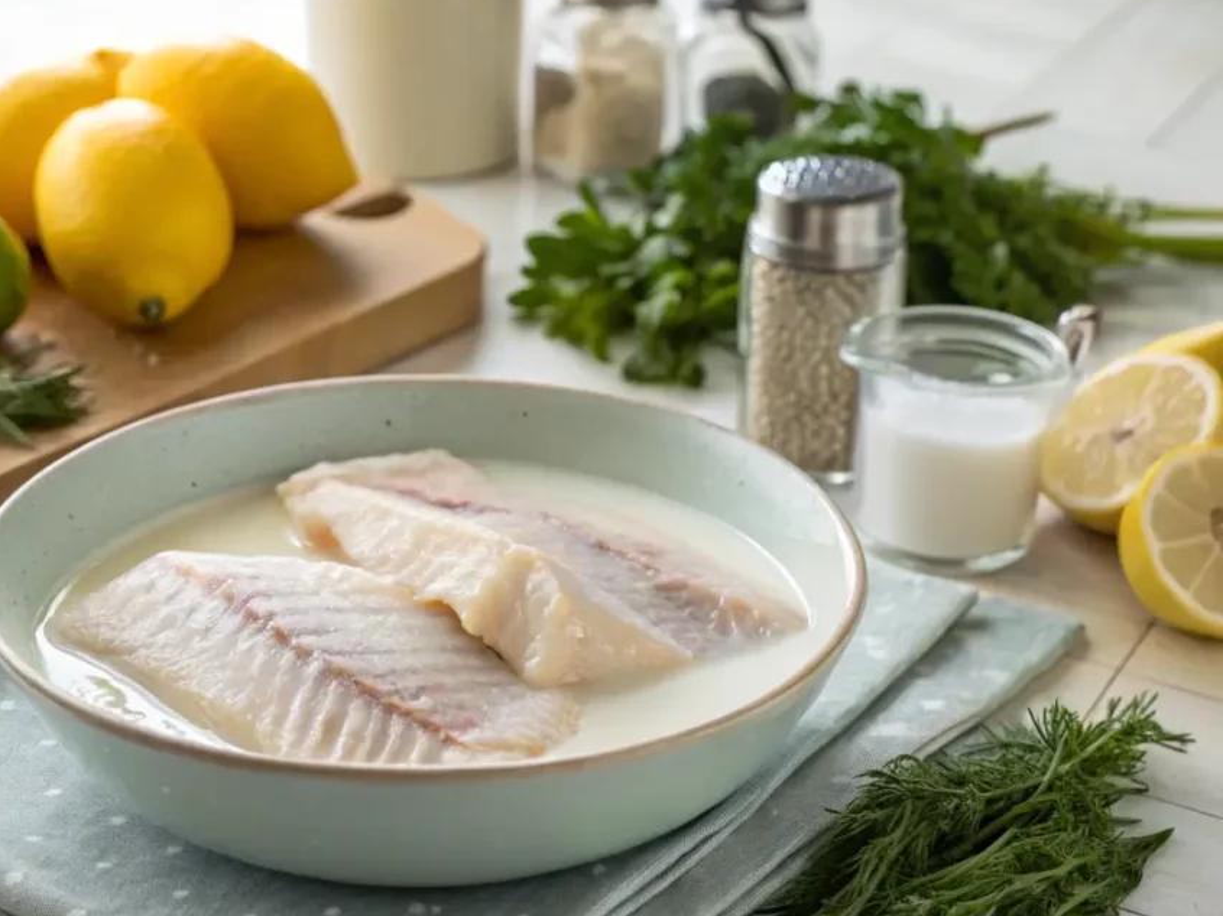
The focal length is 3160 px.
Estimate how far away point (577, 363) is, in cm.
106.6
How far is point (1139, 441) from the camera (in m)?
0.936
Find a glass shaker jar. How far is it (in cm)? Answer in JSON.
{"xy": [813, 301], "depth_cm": 96.9}
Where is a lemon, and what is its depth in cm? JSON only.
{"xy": [249, 124], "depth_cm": 106.7}
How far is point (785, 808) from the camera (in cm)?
80.4
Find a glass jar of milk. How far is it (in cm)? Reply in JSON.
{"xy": [956, 429], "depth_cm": 93.2}
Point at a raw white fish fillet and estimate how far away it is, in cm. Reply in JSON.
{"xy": [531, 571], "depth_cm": 80.1}
